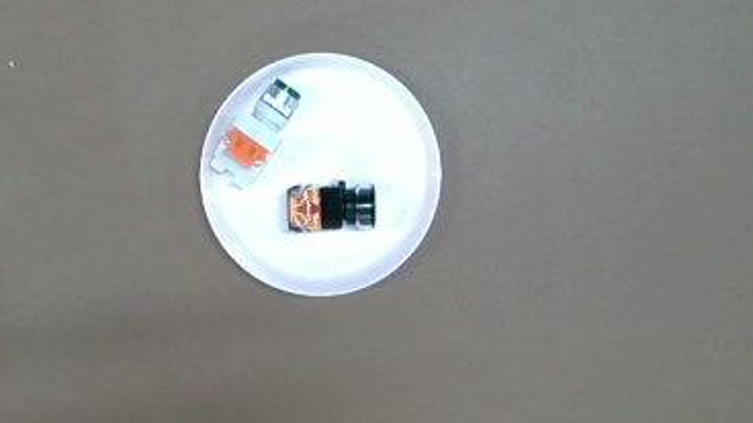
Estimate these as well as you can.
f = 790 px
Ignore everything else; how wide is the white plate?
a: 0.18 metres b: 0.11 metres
a

